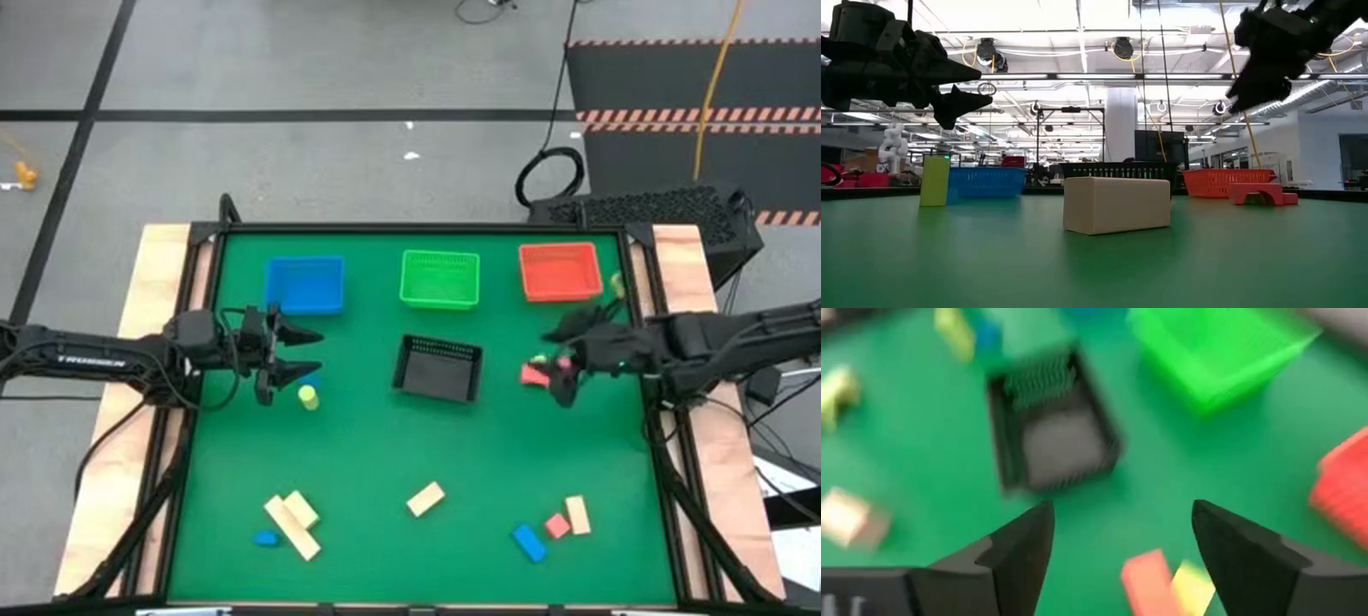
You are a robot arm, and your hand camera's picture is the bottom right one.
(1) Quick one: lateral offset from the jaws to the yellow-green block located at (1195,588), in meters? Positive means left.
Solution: -0.060
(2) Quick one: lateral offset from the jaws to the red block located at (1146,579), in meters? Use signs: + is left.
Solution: -0.026
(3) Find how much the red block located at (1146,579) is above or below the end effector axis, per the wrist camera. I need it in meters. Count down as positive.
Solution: 0.093
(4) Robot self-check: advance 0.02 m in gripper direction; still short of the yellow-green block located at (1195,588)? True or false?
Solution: true
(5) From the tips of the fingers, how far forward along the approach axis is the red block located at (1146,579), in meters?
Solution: 0.060
